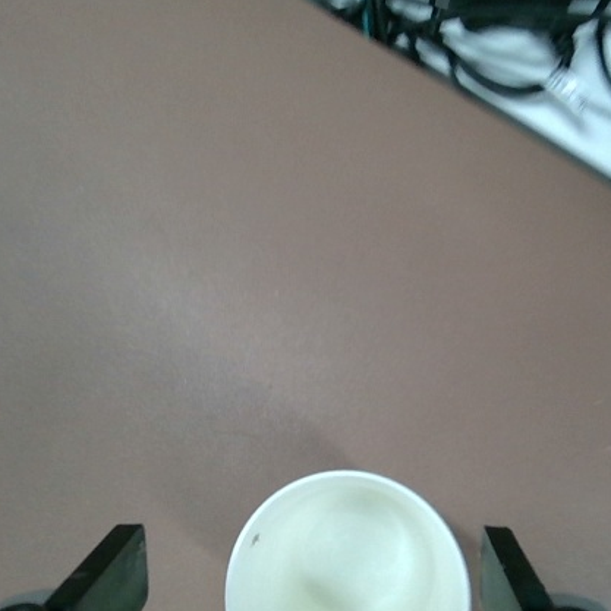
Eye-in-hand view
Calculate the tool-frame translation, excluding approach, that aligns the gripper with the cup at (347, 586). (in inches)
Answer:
Right by 0.4 inches, then down by 2.2 inches.
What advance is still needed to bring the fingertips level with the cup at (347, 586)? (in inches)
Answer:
Approx. 3.5 inches.
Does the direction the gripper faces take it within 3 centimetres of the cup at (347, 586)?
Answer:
Nope
